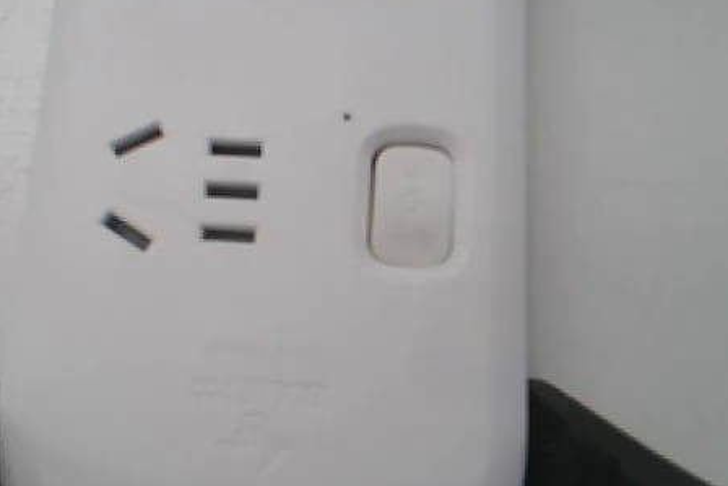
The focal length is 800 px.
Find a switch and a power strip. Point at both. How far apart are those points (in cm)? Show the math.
Switch: at (413, 181), depth ≈ 11.1 cm
Power strip: at (265, 376), depth ≈ 10.3 cm
Gap in the image plane ≈ 3.3 cm
Depth gap = 11.1 − 10.3 = 0.8 cm
Total distance = √(gap in the image plane² + depth gap²) = √(3.3² + 0.8²) = 3.4 cm
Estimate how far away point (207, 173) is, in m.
0.110
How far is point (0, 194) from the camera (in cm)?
14.5
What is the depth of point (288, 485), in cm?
10.0
